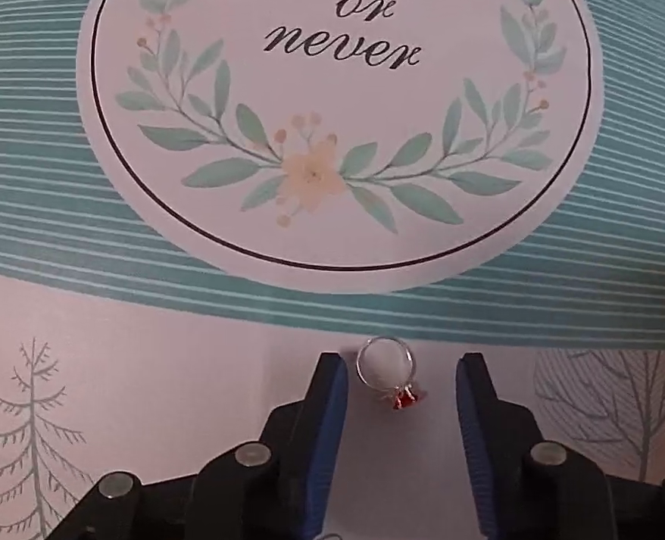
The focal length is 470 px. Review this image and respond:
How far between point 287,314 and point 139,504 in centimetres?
7.4

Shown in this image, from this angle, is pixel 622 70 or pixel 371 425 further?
pixel 622 70

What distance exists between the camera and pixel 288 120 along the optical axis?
5.56 inches

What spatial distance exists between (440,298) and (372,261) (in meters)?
0.02

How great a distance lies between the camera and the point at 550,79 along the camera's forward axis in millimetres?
150

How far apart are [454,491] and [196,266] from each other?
0.344 feet

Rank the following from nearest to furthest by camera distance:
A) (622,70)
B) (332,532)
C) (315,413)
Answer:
(315,413) → (332,532) → (622,70)

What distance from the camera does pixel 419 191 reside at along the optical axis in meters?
0.14

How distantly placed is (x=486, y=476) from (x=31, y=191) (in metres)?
0.16

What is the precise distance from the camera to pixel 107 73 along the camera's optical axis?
0.14 m

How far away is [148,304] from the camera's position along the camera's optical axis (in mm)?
133

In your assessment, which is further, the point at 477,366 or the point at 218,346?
the point at 218,346

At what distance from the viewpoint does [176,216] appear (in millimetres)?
136

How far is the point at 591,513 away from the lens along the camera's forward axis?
57 mm

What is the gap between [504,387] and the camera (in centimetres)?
13.6

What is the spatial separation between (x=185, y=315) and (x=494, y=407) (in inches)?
3.51

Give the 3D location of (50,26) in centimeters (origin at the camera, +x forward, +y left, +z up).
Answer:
(14.0, 11.6, 9.1)

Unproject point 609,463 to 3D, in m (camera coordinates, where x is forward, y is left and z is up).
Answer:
(0.135, -0.096, -0.072)

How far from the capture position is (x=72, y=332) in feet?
0.43

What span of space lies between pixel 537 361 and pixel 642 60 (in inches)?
5.57

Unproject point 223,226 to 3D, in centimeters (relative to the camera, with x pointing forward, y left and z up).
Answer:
(13.7, 3.3, 1.3)

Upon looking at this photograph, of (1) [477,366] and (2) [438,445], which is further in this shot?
(2) [438,445]

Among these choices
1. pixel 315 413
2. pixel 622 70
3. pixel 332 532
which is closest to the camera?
pixel 315 413
